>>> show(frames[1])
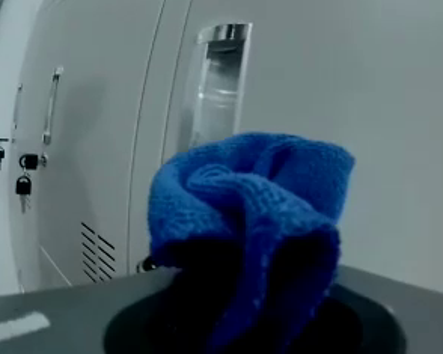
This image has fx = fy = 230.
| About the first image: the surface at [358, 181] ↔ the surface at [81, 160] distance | 9.6 inches |
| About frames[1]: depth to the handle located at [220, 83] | 4.9 inches |
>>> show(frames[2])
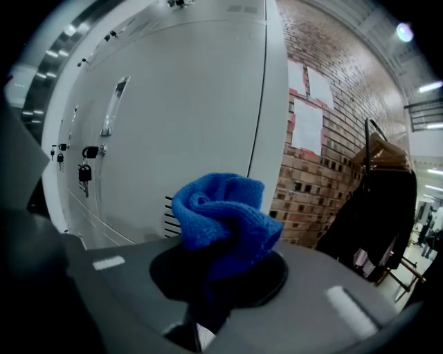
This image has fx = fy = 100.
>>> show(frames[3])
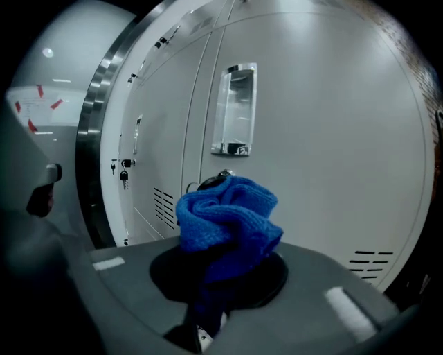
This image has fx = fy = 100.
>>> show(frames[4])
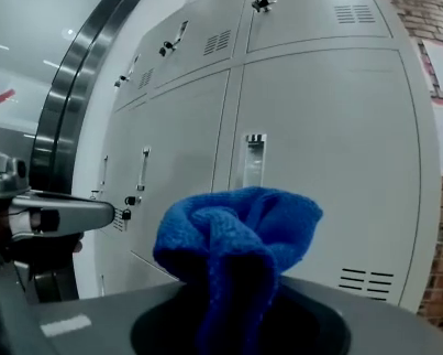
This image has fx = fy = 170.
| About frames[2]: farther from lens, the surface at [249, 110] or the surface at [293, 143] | the surface at [293, 143] |
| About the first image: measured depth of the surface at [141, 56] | 6.5 inches |
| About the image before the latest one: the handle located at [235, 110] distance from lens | 3.6 inches |
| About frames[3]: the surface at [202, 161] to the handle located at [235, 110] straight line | 2.5 inches |
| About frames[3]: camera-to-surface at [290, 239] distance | 2.9 inches |
